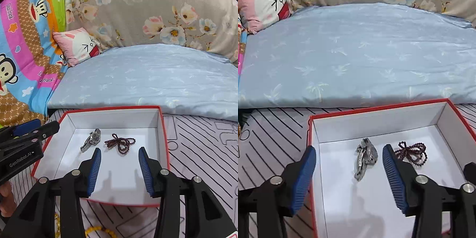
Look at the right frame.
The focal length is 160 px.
From the spot at column 339, row 93 to the silver watch near column 366, row 158 it is 12.9 centimetres.
The pink pillow near column 260, row 1 sits deeper in the scene than the folded light blue quilt near column 375, row 60, by 11.7 centimetres.
The real-world distance between the spot at column 422, row 69 and the spot at column 355, row 14 is approximately 55.6 centimetres.
The distance between the lens and the silver watch near column 366, row 158 is 23.2 centimetres.
From the lens, the spot at column 422, row 69 is about 36.5 centimetres away.
Comparing the spot at column 307, row 27 with the spot at column 339, row 93, the object at greater depth is the spot at column 307, row 27.
The z-distance from the camera to the spot at column 367, row 16 is 68.1 centimetres.
The spot at column 247, row 120 lies at roughly 28.5 centimetres from the camera.
